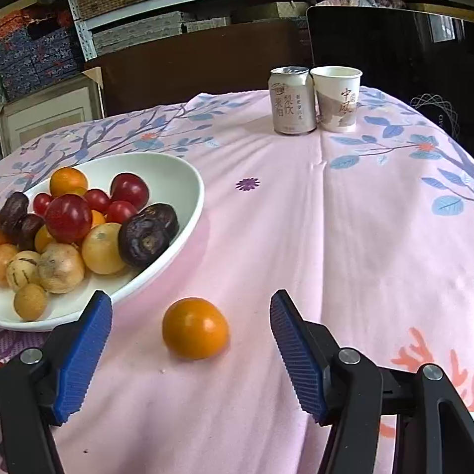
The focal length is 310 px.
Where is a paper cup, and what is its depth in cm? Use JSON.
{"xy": [336, 98], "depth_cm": 35.1}
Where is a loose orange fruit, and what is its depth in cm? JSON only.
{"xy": [195, 327], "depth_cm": 16.0}
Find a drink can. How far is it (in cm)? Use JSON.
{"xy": [293, 100], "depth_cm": 37.3}
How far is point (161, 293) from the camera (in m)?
0.22
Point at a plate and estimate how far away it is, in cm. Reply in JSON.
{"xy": [170, 190], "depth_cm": 30.8}
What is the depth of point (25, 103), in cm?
126.2
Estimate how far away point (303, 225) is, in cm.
24.7
